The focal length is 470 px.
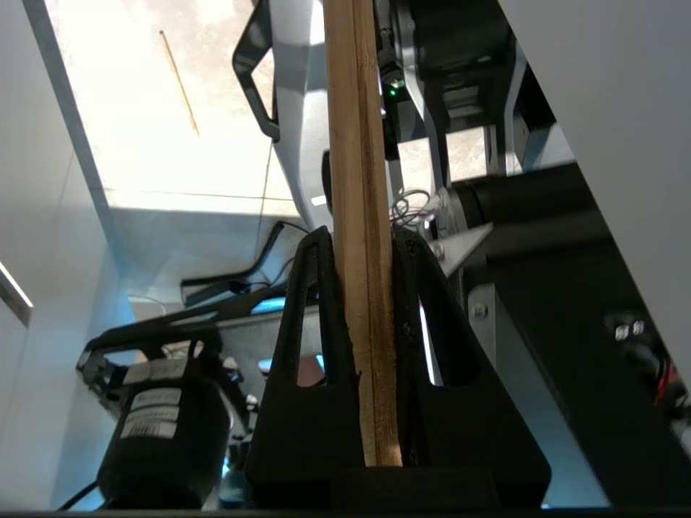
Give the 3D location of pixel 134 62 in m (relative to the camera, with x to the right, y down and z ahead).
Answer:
(-0.368, -0.341, 0.793)

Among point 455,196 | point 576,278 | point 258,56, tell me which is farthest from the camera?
point 258,56

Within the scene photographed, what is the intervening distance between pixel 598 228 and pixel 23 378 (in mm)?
739

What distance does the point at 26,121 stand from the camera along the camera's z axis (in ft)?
2.16

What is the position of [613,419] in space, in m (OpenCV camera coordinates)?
(0.130, 0.078, 0.232)

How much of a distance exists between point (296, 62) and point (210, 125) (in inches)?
16.97

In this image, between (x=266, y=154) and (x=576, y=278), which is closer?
(x=576, y=278)

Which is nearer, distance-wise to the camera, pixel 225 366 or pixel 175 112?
pixel 225 366

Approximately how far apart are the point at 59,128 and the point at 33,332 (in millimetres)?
363

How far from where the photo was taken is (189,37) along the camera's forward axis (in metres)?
0.78

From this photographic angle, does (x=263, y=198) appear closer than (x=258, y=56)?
No

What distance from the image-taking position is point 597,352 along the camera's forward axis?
26.2 centimetres

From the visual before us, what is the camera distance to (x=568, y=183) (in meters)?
0.40

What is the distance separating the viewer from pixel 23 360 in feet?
2.12

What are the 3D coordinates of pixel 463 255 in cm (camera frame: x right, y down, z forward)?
(8.4, -0.2, 34.1)

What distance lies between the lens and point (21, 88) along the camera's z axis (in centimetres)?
64.0

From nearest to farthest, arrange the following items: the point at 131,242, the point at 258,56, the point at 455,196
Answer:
the point at 455,196, the point at 258,56, the point at 131,242

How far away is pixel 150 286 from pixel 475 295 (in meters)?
1.32

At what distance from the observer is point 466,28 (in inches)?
23.51

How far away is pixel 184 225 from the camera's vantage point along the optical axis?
1.21 m

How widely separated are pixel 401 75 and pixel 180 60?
405 mm

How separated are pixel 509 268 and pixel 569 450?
125mm

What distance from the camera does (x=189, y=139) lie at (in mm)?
959
